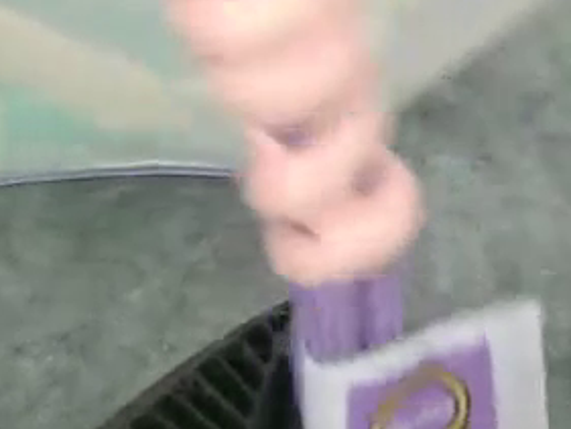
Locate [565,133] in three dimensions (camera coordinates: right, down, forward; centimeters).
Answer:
(9.2, -2.7, 29.3)

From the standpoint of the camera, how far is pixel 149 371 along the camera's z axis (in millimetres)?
269

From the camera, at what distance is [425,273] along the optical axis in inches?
11.08

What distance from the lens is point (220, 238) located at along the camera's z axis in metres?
0.276

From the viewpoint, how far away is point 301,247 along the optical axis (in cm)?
10.9

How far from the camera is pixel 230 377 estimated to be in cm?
11.0

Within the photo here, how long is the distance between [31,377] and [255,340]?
0.166 m

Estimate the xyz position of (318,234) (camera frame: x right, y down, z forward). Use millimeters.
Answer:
(4, 2, 108)

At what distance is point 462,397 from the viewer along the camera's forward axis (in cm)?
11.8

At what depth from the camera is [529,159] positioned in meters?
0.290

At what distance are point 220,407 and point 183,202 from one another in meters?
0.173

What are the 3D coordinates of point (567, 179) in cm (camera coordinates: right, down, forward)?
(9.2, -1.1, 29.1)

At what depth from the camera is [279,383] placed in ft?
0.382

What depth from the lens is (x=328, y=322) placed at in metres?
0.112

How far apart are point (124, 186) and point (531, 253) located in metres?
0.127
